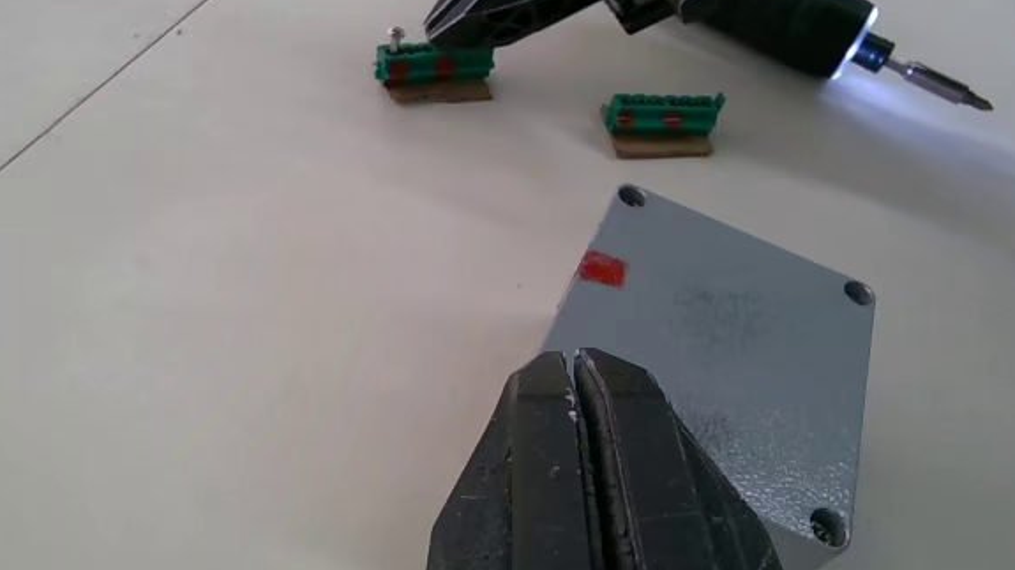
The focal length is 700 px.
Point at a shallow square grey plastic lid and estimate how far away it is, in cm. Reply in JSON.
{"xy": [752, 336], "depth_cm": 15.2}
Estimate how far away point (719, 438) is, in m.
0.136
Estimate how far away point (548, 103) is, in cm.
25.9
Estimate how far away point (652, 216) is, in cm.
16.8
